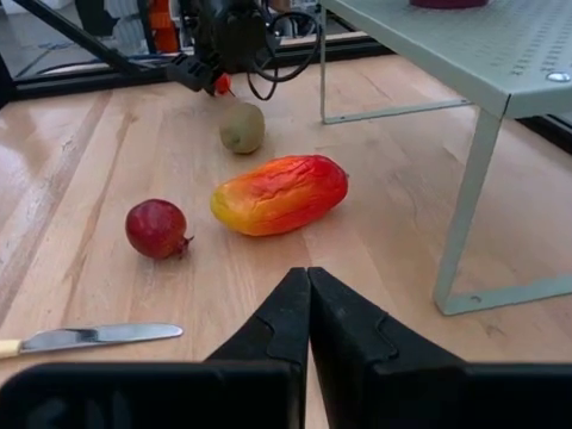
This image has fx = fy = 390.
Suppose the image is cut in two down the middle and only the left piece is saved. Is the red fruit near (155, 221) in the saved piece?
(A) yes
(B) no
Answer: A
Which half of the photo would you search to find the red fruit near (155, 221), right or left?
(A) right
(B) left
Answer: B
